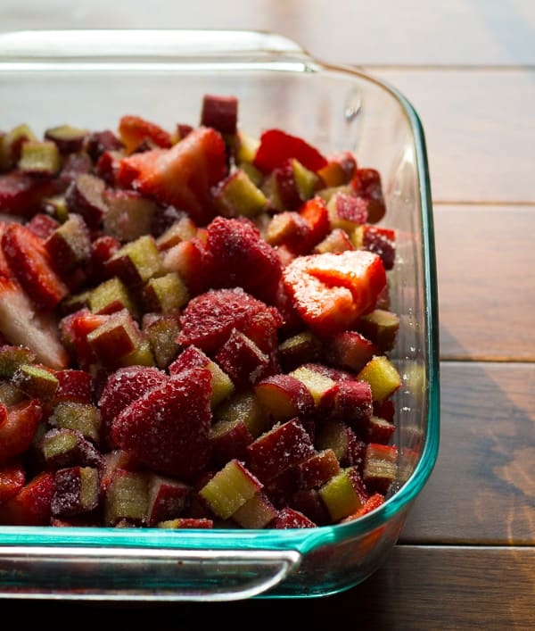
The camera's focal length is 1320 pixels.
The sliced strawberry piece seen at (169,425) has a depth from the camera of 15.7 in.
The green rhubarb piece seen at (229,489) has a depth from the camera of 15.6 in.
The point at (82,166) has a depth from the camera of 20.1 in.
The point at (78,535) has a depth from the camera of 14.5 in.
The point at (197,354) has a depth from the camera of 16.5 in.
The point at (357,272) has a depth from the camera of 17.4 in.
